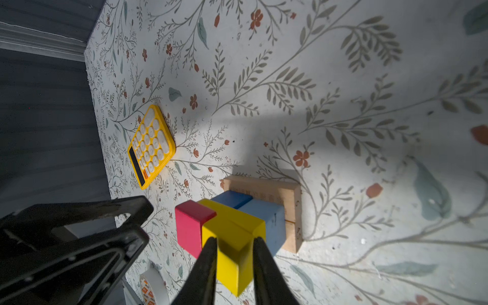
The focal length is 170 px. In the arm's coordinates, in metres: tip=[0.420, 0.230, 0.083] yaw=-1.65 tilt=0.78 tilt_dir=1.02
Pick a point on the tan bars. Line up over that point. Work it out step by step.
Tan bars: at (264, 188)
Spot straight below the gripper: (233, 245)
Offset right in the picture ≈ -0.015 m, ignoring height (the point only appears right of the landing spot because of the viewpoint)
Offset up in the picture ≈ 0.011 m
Picture right, in the arm's axes = (cos(yaw), sin(yaw)) = (cos(-1.65), sin(-1.65)) = (-0.079, -0.997)
Picture up, in the arm's axes = (-sin(yaw), cos(yaw)) = (0.997, -0.079)
Move = offset right × picture right + offset up × picture up = -0.015 × (-0.079, -0.997) + 0.011 × (0.997, -0.079) = (0.012, 0.014) m
New position = tip + move = (0.420, 0.230) + (0.012, 0.014) = (0.432, 0.244) m
Length of the move = √(0.012² + 0.014²) = 0.018 m
Lined up before the move (within 0.02 m)? 0.018 < 0.02, so yes
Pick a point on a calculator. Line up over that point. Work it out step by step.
Calculator: at (150, 145)
Spot straight below the gripper: (233, 245)
Offset right in the picture ≈ -0.227 m
Offset up in the picture ≈ 0.030 m
Picture right, in the arm's axes = (cos(yaw), sin(yaw)) = (cos(-1.65), sin(-1.65)) = (-0.079, -0.997)
Picture up, in the arm's axes = (-sin(yaw), cos(yaw)) = (0.997, -0.079)
Move = offset right × picture right + offset up × picture up = -0.227 × (-0.079, -0.997) + 0.030 × (0.997, -0.079) = (0.048, 0.224) m
New position = tip + move = (0.420, 0.230) + (0.048, 0.224) = (0.468, 0.454) m
Length of the move = √(0.048² + 0.224²) = 0.229 m
Lined up before the move (within 0.02 m)? 0.229 ≥ 0.02, so no
